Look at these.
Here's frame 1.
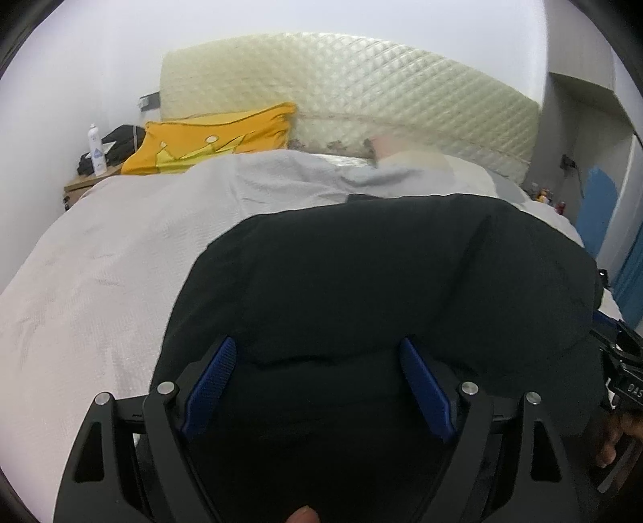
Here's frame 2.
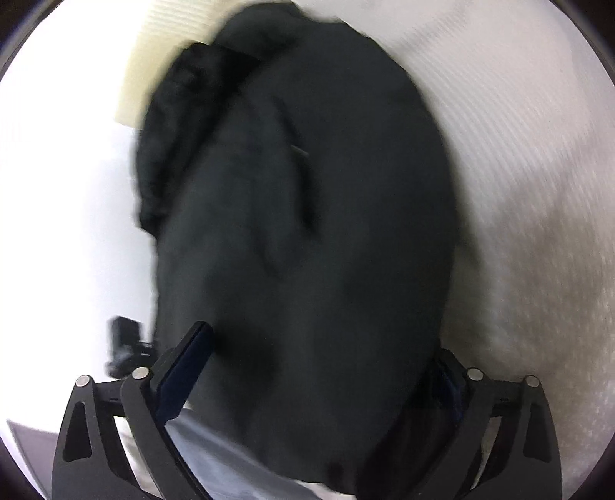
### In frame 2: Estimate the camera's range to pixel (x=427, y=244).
Approx. 0.08 m.

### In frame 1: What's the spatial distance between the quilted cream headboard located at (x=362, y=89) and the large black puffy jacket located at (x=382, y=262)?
Approx. 0.88 m.

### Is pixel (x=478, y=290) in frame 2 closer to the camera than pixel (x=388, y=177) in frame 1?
Yes.

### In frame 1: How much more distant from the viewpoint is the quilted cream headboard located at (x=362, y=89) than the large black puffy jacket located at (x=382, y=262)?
Approx. 0.58 m.

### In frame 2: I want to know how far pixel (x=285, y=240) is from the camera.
Approx. 0.12 m.

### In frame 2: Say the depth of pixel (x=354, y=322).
Approx. 0.09 m.

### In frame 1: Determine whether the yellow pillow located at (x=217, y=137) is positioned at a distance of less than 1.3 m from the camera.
Yes.

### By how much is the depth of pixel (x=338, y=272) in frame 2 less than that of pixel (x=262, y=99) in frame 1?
0.65 m.

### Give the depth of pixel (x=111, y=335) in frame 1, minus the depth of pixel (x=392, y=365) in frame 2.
0.15 m.

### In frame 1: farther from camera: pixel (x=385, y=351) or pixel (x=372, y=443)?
Pixel (x=385, y=351).

